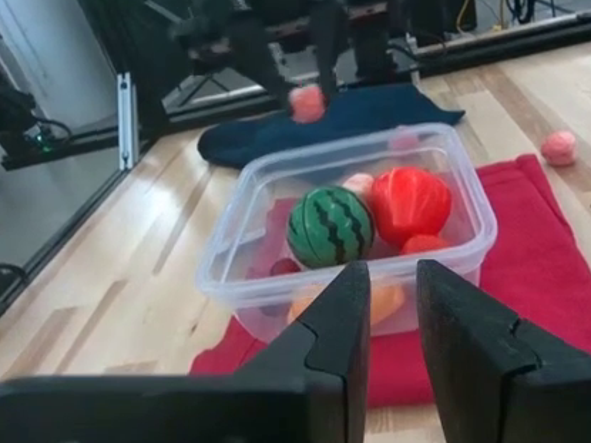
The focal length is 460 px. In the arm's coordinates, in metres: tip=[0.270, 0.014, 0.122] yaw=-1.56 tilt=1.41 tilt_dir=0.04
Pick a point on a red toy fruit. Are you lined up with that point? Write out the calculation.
Red toy fruit: pixel (409, 195)
Spot straight below the gripper: below the image
Offset right in the image ≈ 0.016 m
Offset up in the image ≈ 0.195 m
Image right, in the arm's axes = (cos(yaw), sin(yaw)) = (cos(-1.56), sin(-1.56)) = (0.011, -1.000)
Image up, in the arm's axes = (-sin(yaw), cos(yaw)) = (1.000, 0.011)
Move = offset right * image right + offset up * image up = 0.016 * (0.011, -1.000) + 0.195 * (1.000, 0.011) = (0.195, -0.014) m
New position = tip + move = (0.270, 0.014) + (0.195, -0.014) = (0.465, 0.000) m
Distance to move = sqrt(0.195^2 + (-0.014)^2) = 0.196 m
Lined up (within 0.02 m)? 0.196 >= 0.02, so no
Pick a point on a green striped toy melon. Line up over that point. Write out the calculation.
Green striped toy melon: pixel (329, 222)
Spot straight below the gripper: below the image
Offset right in the image ≈ -0.039 m
Offset up in the image ≈ 0.171 m
Image right, in the arm's axes = (cos(yaw), sin(yaw)) = (cos(-1.56), sin(-1.56)) = (0.011, -1.000)
Image up, in the arm's axes = (-sin(yaw), cos(yaw)) = (1.000, 0.011)
Move = offset right * image right + offset up * image up = -0.039 * (0.011, -1.000) + 0.171 * (1.000, 0.011) = (0.171, 0.041) m
New position = tip + move = (0.270, 0.014) + (0.171, 0.041) = (0.441, 0.055) m
Distance to move = sqrt(0.171^2 + 0.041^2) = 0.176 m
Lined up to begin with (within 0.02 m)? 0.176 >= 0.02, so no
